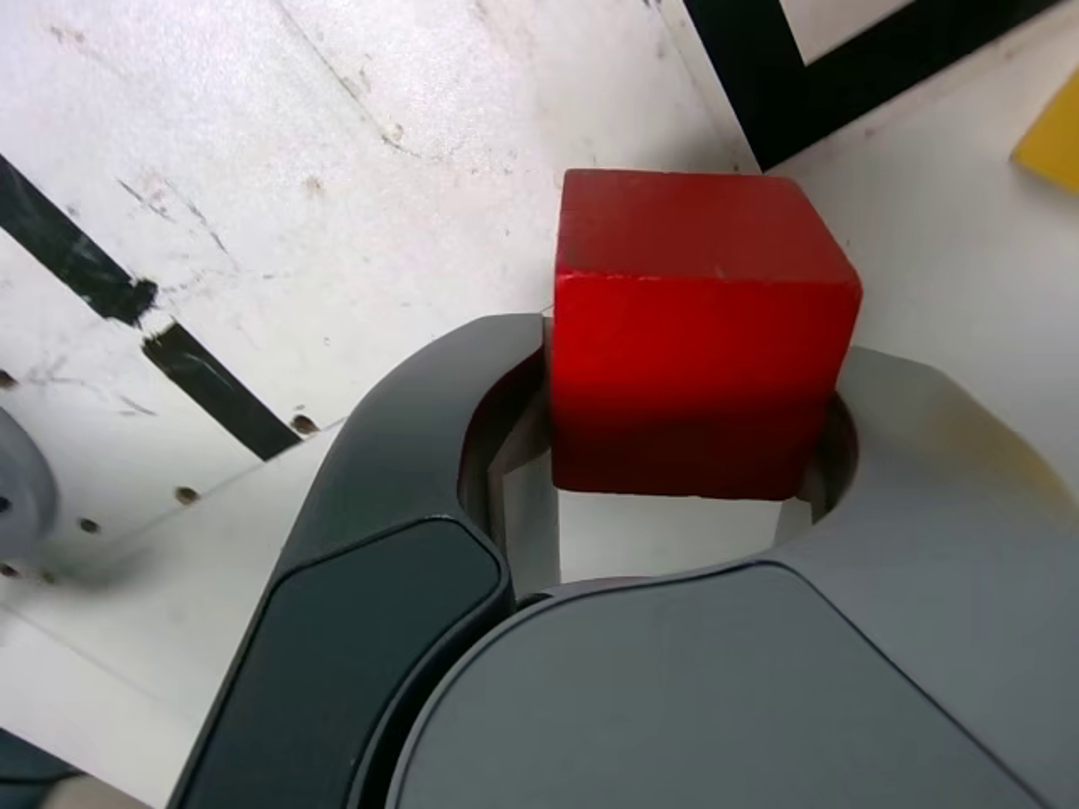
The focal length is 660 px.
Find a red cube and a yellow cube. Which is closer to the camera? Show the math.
Red cube: pixel (700, 321), depth ≈ 8.6 cm
Yellow cube: pixel (1052, 135), depth ≈ 15.2 cm
Depths: 8.6 < 15.2
Answer: red cube
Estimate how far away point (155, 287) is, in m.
0.200
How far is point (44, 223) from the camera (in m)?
0.190
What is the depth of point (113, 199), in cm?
18.4
